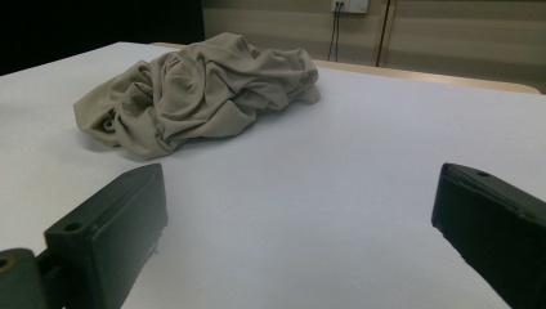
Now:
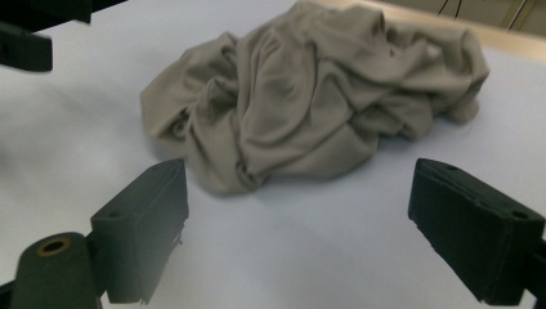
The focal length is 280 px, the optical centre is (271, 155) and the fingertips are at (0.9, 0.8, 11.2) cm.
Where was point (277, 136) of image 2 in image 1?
[183, 112]
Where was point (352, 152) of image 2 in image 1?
[236, 117]
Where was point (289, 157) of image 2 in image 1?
[193, 124]
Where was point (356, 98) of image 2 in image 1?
[233, 84]
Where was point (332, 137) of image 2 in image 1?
[221, 108]
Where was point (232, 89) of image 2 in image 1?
[148, 90]
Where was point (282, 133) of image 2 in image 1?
[187, 110]
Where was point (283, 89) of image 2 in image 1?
[185, 86]
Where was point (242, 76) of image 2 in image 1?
[155, 80]
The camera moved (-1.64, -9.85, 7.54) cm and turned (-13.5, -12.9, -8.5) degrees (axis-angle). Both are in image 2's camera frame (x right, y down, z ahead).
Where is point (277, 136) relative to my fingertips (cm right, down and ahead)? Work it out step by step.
In image 1: (183, 112)
Lens distortion: small
Corrected for the turn = (183, 112) rotated by (13.5, 12.9, 8.5) degrees = (257, 35)
Disparity in y = 35 - 136 = -101 px
Pixels from centre = 35 - 155 = -120 px
Depth = (focal length * move down - pixels from centre * move ahead) / disparity = (280 * (-9.85) - (-120) * 7.54) / (-101) = (-2758 - (-904.8)) / (-101) = -1853.2 / (-101) = 18.3 cm
Right of the camera = (x - centre x) * depth / focal length = (277 - 271) * 18.3 / 280 = 0.4 cm
Down from the camera = (y - centre y) * depth / focal length = (136 - 155) * 18.3 / 280 = -1.2 cm
From the fingertips = (right, down, depth) - fingertips = (0.4, -1.2, 18.3) - (0.9, 0.8, 11.2) = (-0.5, -2.0, 7.1) cm
Between the fingers? no
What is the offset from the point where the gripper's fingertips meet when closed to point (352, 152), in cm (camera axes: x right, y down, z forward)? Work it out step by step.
In image 1: (236, 117)
Lens distortion: small
Corrected for the turn = (236, 117) rotated by (13.5, 12.9, 8.5) degrees = (311, 46)
Disparity in y = 46 - 152 = -106 px
Pixels from centre = 46 - 155 = -109 px
Depth = (focal length * move down - pixels from centre * move ahead) / disparity = (280 * (-9.85) - (-109) * 7.54) / (-106) = (-2758 - (-821.86)) / (-106) = -1936.14 / (-106) = 18.3 cm
Right of the camera = (x - centre x) * depth / focal length = (352 - 271) * 18.3 / 280 = 5.3 cm
Down from the camera = (y - centre y) * depth / focal length = (152 - 155) * 18.3 / 280 = -0.2 cm
From the fingertips = (right, down, depth) - fingertips = (5.3, -0.2, 18.3) - (0.9, 0.8, 11.2) = (4.4, -1.0, 7.1) cm
Between the fingers? no
